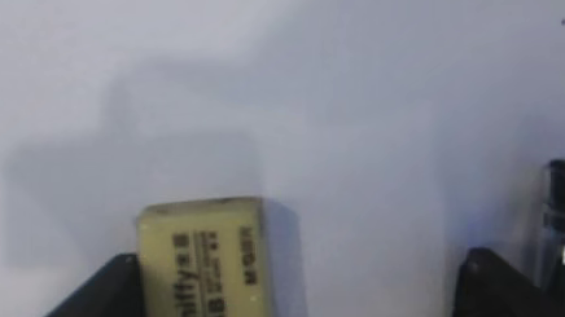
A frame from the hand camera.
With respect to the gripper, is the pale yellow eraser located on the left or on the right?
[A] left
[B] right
[A]

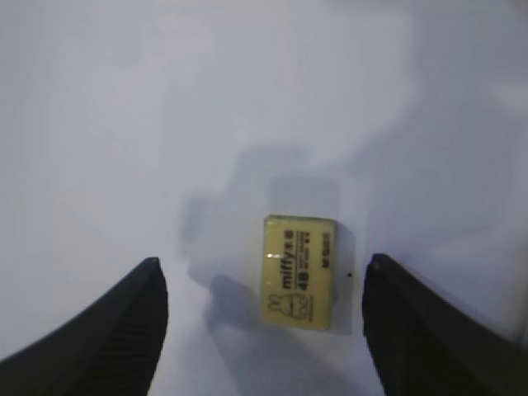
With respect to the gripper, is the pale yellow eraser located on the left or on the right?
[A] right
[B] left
[A]

